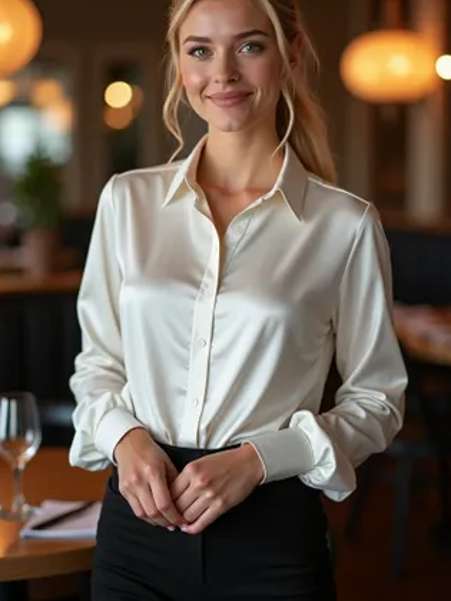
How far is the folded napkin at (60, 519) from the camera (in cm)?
257.6
